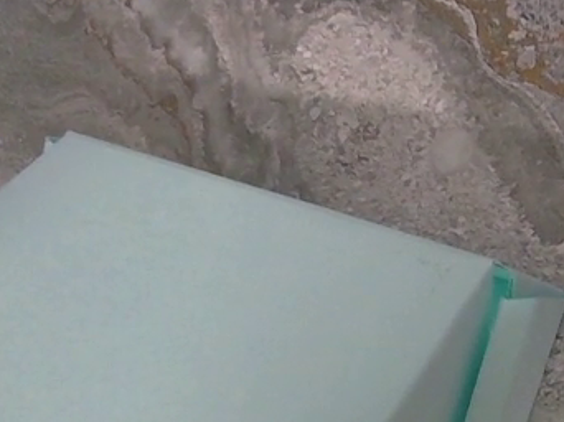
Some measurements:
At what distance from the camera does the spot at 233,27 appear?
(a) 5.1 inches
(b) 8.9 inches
b
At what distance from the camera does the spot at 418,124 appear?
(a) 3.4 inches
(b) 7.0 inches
b
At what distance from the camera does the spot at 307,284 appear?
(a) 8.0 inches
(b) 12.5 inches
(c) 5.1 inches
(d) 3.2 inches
c
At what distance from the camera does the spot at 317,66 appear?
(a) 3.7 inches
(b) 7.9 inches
b
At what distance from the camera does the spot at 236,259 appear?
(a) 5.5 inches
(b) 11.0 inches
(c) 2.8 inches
a
